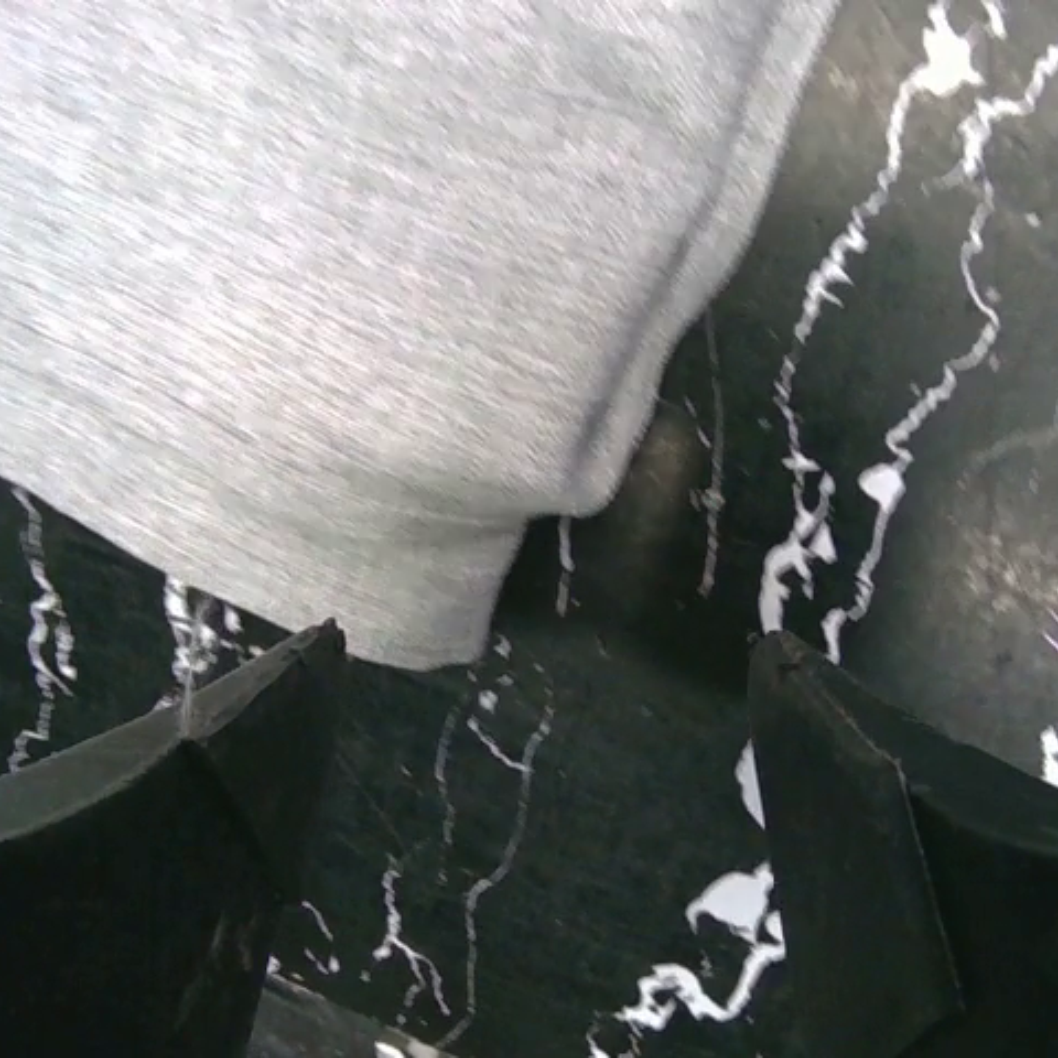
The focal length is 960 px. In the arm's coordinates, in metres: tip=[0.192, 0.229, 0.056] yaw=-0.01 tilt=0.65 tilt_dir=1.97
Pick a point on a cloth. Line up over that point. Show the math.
Cloth: pixel (267, 263)
Spot straight below the gripper: (611, 568)
Gap right in the picture ~ -0.068 m
Gap up in the picture ~ 0.058 m
Picture right, in the arm's axes = (cos(yaw), sin(yaw)) = (cos(-0.01), sin(-0.01)) = (1.000, -0.010)
Picture up, in the arm's axes = (-sin(yaw), cos(yaw)) = (0.010, 1.000)
Move = gap right * picture right + gap up * picture up = -0.068 * (1.000, -0.010) + 0.058 * (0.010, 1.000) = (-0.067, 0.059) m
Target = tip + move = (0.192, 0.229) + (-0.067, 0.059) = (0.125, 0.288) m
Length of the move = sqrt((-0.067)**2 + 0.059**2) = 0.089 m
Lined up already (within 0.02 m)? 0.089 >= 0.02, so no
